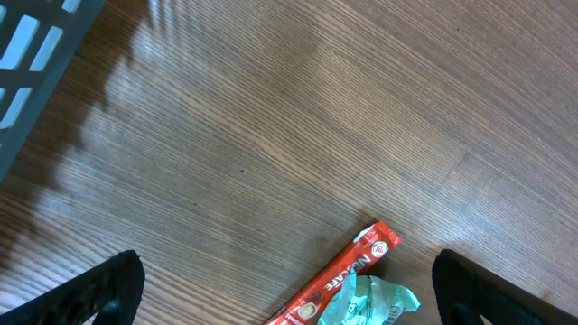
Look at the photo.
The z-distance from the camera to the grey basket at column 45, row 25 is 14.2 cm.
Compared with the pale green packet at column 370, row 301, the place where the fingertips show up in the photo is higher.
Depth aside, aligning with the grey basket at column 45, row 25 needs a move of 11.9 cm left and 7.0 cm up.
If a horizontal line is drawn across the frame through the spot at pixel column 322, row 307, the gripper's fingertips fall above it.
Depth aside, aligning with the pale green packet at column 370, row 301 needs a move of 6.3 cm right and 12.3 cm down.
